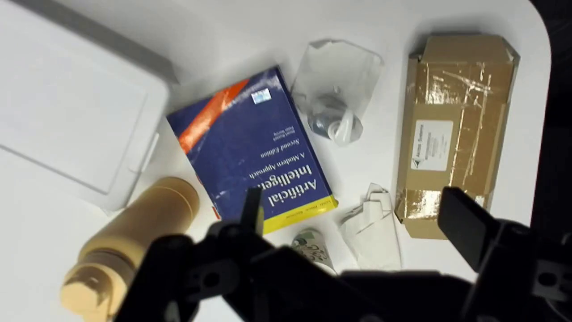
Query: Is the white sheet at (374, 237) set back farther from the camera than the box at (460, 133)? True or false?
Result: True.
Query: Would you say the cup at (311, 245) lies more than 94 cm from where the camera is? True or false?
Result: False.
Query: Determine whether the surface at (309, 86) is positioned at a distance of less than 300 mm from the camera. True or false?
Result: False.
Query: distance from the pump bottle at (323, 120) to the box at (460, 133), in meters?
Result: 0.196 m.
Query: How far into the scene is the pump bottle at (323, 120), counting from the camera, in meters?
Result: 0.472 m.
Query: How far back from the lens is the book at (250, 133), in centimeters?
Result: 49.4 cm.
